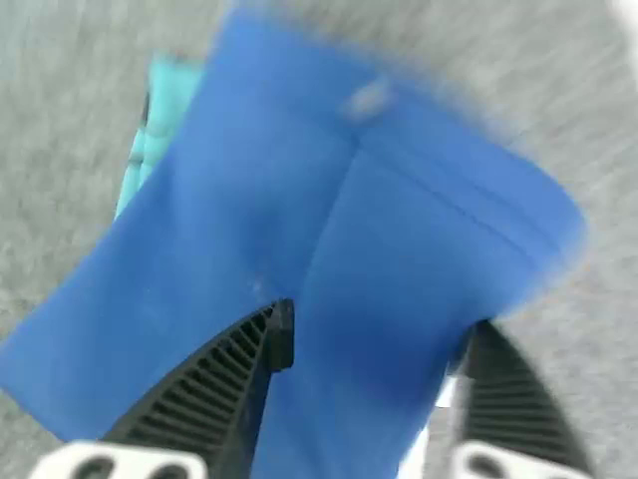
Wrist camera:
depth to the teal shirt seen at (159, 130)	22 cm
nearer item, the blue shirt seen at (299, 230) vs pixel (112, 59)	The blue shirt seen at (299, 230)
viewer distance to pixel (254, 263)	17 cm
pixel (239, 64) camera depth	17 cm
